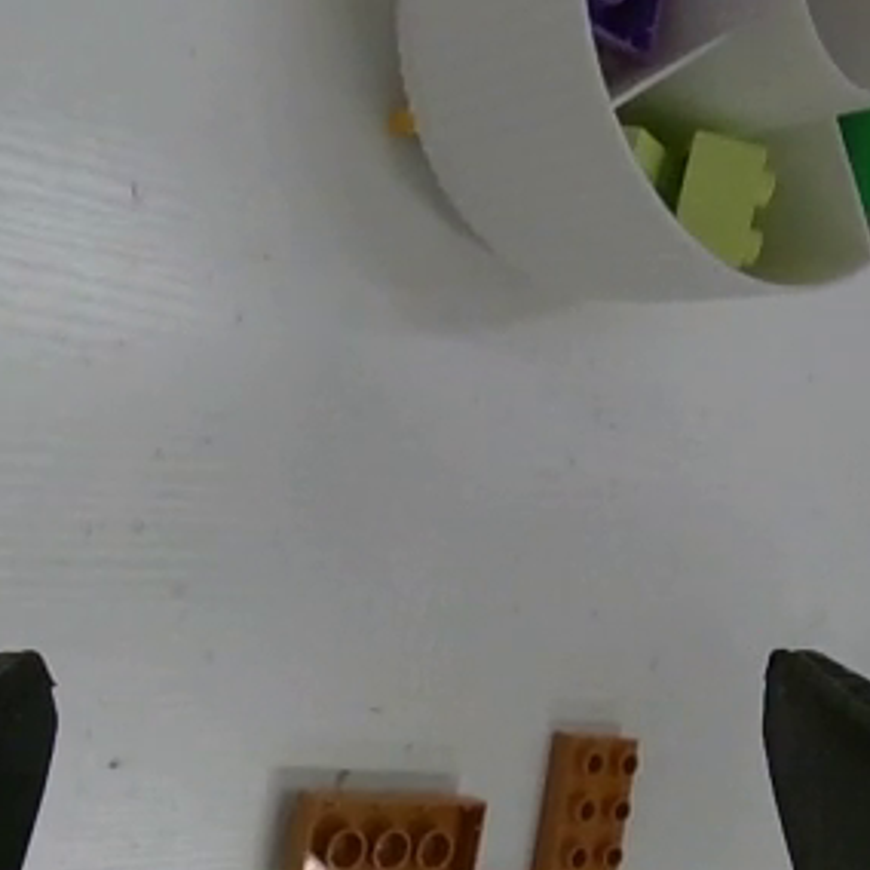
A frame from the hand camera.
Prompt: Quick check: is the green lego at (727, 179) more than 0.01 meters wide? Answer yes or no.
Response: yes

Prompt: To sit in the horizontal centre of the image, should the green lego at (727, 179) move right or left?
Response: left

